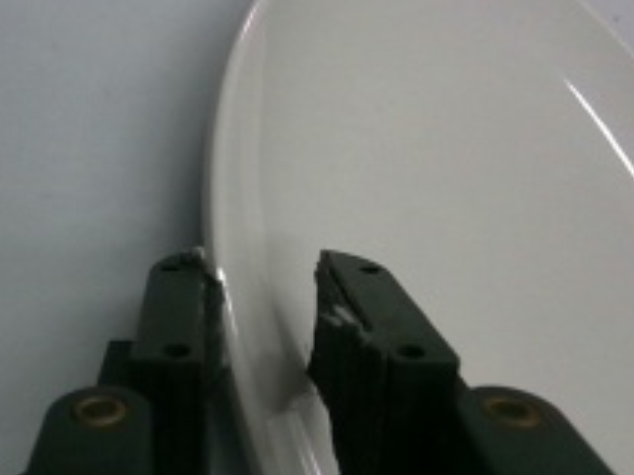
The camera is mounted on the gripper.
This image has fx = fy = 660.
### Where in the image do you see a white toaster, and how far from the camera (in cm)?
not in the image

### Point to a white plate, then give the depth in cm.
[513, 187], 19 cm

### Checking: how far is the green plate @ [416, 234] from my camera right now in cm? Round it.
not found

